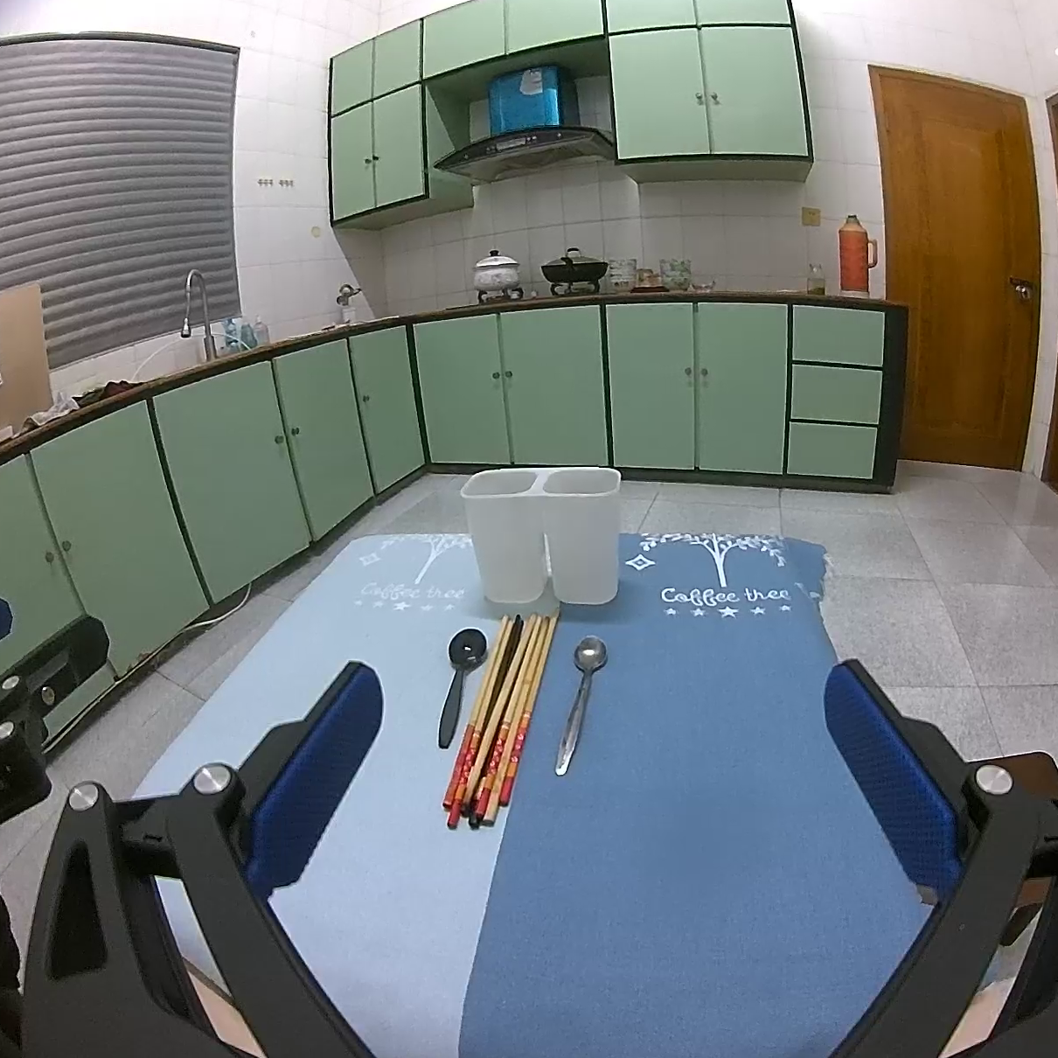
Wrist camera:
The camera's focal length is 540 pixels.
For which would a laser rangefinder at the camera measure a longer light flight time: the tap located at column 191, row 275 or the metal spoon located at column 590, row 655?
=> The tap
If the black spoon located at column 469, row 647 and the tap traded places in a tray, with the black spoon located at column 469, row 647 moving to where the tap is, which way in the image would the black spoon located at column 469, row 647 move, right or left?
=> Left
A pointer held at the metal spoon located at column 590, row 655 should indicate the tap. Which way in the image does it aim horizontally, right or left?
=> Left
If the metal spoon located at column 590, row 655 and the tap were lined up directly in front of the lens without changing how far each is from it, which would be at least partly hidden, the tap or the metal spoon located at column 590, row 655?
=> The tap
